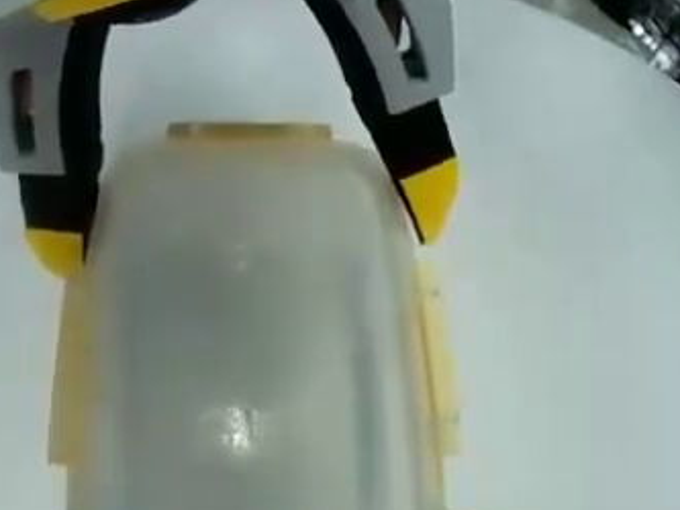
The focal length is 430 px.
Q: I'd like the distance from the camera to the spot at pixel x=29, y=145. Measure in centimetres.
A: 9.4 cm.
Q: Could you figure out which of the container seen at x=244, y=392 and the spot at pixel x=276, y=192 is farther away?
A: The spot at pixel x=276, y=192.
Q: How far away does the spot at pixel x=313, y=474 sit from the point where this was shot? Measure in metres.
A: 0.119 m.
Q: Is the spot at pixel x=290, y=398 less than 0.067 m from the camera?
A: No.
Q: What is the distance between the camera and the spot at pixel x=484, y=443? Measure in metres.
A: 0.191 m.
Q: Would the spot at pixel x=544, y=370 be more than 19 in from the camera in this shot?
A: No.
